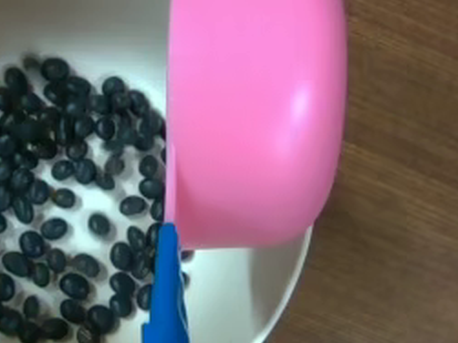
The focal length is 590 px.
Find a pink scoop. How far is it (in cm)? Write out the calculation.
Location: (256, 90)
Endpoints: (168, 86), (345, 89)
Size in the image = √((345 − 168)² + (89 − 86)²) = 177 px
Physical size ≈ 3.3 cm
Distance from the camera = focal length × physical size ÷ size in the image = 590 × 3.3 ÷ 177 = 11.0 cm
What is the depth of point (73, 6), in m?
0.221
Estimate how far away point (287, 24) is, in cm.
10.8
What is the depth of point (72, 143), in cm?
24.1
